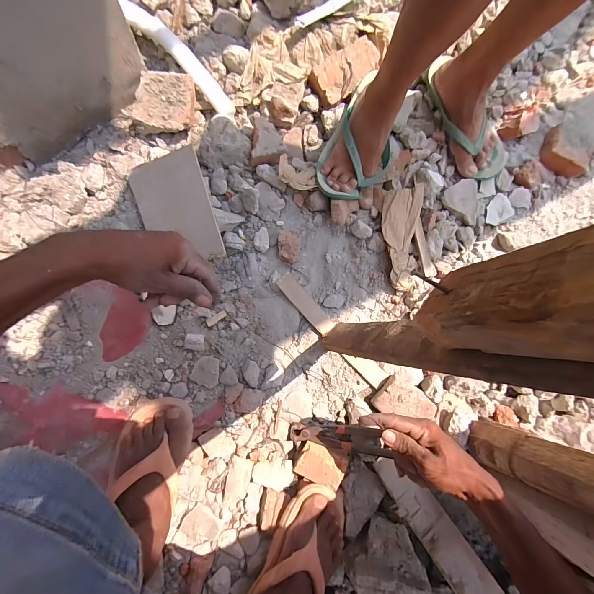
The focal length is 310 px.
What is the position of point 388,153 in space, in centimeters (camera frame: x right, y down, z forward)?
(18.2, -28.5, 60.7)

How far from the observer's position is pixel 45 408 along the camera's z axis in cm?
49.4

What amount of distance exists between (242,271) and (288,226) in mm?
130

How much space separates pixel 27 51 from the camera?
0.436 m

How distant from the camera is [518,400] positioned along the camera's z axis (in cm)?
60.2

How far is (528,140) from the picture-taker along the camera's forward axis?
673 millimetres

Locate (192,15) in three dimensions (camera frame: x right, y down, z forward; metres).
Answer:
(-0.215, -0.578, 0.627)

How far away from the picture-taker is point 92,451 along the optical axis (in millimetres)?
501

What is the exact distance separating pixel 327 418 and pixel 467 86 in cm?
67.2

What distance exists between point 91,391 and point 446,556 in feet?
2.156

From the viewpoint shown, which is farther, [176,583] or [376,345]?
[176,583]

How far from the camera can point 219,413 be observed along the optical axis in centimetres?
53.8

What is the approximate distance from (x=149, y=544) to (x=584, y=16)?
137.9 cm

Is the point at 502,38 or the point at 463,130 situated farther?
the point at 463,130

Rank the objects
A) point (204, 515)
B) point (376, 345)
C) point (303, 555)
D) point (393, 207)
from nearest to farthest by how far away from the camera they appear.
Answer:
point (376, 345), point (303, 555), point (204, 515), point (393, 207)

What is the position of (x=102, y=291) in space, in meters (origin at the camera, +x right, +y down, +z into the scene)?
(-0.345, -0.010, 0.539)

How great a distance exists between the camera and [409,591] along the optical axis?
46.5 centimetres

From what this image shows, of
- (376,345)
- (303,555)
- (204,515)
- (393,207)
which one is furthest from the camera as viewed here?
(393,207)

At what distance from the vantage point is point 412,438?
40.7 cm

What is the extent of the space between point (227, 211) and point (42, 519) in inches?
20.81

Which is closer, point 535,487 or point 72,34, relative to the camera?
point 535,487

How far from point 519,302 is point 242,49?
2.358ft

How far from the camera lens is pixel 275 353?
568 mm
